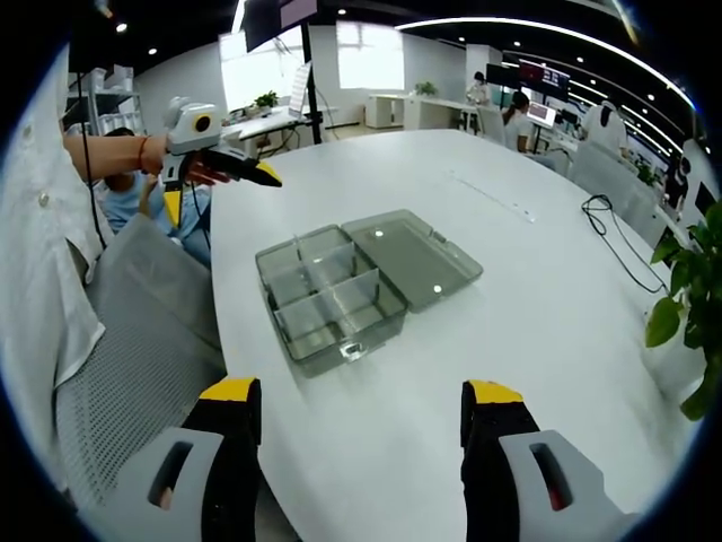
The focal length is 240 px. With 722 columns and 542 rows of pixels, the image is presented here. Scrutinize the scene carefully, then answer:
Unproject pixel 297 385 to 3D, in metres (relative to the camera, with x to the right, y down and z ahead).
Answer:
(-0.062, 0.105, 0.208)

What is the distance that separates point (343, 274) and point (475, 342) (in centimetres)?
17.7

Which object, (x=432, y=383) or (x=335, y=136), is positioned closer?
(x=432, y=383)

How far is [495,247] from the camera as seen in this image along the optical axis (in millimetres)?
338

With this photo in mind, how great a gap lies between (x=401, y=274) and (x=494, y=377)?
0.510ft

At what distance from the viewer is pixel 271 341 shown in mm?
242

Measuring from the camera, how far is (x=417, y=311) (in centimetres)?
22.6

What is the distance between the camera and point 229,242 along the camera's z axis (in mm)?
379

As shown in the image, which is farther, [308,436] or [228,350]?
[228,350]

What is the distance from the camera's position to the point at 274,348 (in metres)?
0.237

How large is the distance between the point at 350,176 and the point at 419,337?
0.434 metres

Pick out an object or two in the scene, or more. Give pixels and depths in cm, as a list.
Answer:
- box [332, 300]: 23.6 cm

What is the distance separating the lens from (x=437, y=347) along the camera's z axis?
231 mm

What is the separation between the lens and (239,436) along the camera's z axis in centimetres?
8.3

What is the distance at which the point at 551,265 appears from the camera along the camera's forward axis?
0.305 meters

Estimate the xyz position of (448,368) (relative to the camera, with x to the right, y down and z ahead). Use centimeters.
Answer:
(8.6, 9.1, 21.3)

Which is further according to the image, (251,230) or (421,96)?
(421,96)

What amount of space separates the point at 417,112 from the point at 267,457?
413.7 cm
